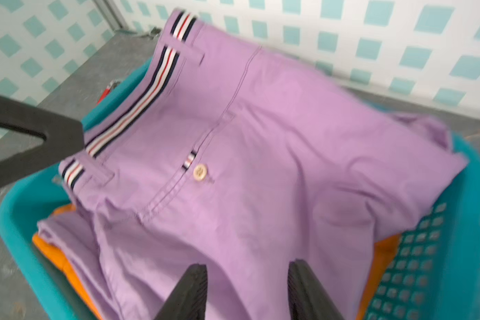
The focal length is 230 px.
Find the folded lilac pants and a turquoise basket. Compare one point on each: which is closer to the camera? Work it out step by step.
Folded lilac pants: pixel (262, 163), depth ≈ 21.1 cm
Turquoise basket: pixel (440, 253), depth ≈ 15.1 cm
Compare the depths: 15.1 < 21.1
Closer: turquoise basket
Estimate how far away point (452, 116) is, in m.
0.305
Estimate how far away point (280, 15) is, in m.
0.375
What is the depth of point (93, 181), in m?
0.235
